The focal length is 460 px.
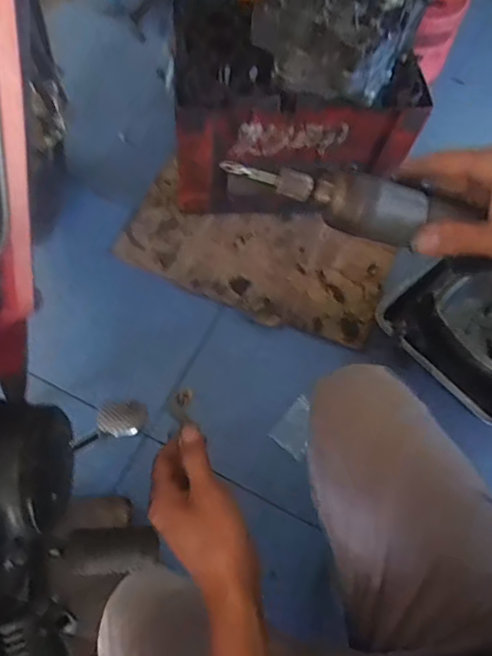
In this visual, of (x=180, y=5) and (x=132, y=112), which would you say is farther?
(x=132, y=112)

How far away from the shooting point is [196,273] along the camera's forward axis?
0.953m

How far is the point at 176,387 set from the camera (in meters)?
0.828

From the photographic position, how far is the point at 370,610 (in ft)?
1.402

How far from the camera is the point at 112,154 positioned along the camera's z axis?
1.056m

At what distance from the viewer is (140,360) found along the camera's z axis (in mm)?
826

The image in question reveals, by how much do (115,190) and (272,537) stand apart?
76.2 cm

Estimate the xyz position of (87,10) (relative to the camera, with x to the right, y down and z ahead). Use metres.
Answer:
(-0.435, -0.868, 1.265)

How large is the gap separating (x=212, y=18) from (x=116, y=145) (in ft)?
1.149

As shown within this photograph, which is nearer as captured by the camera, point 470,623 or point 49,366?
point 470,623

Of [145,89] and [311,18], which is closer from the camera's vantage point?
[311,18]

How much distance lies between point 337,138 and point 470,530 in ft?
2.267

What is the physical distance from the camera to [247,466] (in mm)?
787

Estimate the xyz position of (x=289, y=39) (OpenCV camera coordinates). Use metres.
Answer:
(0.068, -0.461, 0.753)

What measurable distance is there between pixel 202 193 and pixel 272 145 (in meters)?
0.171

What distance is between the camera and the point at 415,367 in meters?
0.852

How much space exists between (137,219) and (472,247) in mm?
795

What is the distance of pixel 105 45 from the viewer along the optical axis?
1278 mm

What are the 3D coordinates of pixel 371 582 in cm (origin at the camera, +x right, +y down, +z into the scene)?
(11.6, 23.6, 43.1)

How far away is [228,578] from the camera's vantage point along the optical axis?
328 mm

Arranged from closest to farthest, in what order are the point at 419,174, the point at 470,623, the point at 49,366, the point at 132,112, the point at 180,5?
1. the point at 419,174
2. the point at 470,623
3. the point at 49,366
4. the point at 180,5
5. the point at 132,112

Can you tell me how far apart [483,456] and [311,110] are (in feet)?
2.253

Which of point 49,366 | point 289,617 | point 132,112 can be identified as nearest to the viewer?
point 289,617
